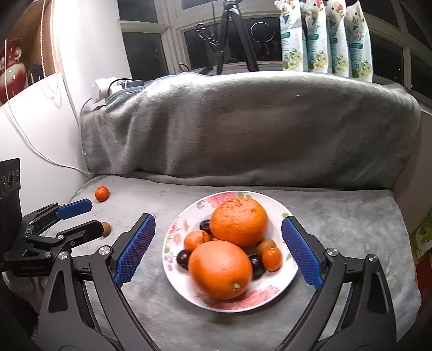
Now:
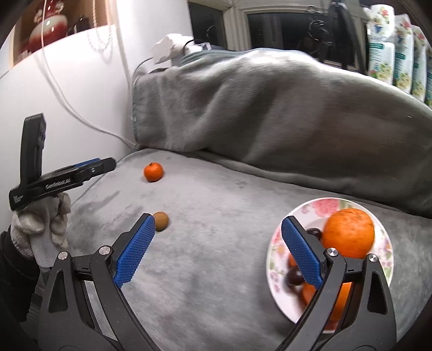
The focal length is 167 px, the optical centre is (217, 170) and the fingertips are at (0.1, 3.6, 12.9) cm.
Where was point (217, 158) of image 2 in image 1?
[147, 175]
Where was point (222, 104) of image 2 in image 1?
[134, 132]
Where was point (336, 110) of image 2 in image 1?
[213, 116]
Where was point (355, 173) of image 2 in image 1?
[260, 164]
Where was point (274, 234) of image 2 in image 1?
[171, 227]
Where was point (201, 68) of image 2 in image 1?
[118, 106]
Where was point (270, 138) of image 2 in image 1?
[174, 151]
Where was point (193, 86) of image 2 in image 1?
[114, 122]
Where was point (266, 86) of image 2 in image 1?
[159, 111]
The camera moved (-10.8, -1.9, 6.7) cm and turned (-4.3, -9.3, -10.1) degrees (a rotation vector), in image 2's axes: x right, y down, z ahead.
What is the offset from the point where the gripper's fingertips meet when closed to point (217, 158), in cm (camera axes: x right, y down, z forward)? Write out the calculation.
In image 1: (147, 175)
Lens distortion: too large to triangulate
Depth by eye ~ 34.4 cm
Right of the camera = (x - centre x) * depth / focal length = (217 - 217) * 34.4 / 167 = 0.0 cm
Down from the camera = (y - centre y) * depth / focal length = (158 - 170) * 34.4 / 167 = -2.5 cm
Offset = (right, down, depth) - fingertips = (0.0, -2.5, 34.4) - (0.1, 3.6, 12.9) = (-0.1, -6.1, 21.5) cm
Between the fingers? no
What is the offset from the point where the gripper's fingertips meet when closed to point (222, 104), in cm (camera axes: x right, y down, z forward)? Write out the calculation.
In image 1: (134, 132)
Lens distortion: too large to triangulate
Depth by eye ~ 25.1 cm
Right of the camera ~ 0.8 cm
Down from the camera ~ -10.6 cm
Offset = (right, down, depth) - fingertips = (0.8, -10.6, 25.1) - (0.1, 3.6, 12.9) = (0.7, -14.2, 12.2) cm
Between the fingers? no
